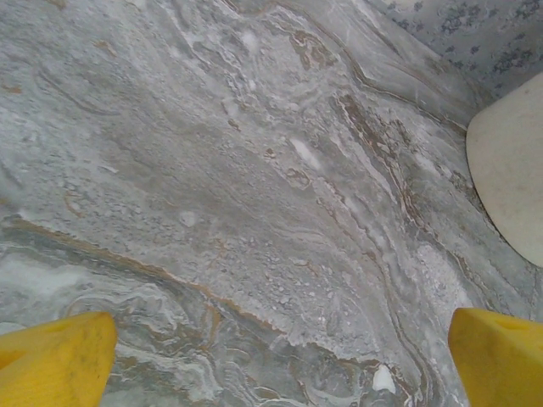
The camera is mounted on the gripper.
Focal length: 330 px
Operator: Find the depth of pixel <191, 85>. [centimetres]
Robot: 24.1 centimetres
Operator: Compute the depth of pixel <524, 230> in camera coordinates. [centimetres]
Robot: 35.2 centimetres
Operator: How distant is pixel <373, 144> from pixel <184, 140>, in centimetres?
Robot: 18.2 centimetres
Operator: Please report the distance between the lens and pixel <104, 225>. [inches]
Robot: 7.2 inches
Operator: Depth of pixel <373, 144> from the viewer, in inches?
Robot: 12.5 inches
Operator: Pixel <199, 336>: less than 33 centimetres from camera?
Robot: yes
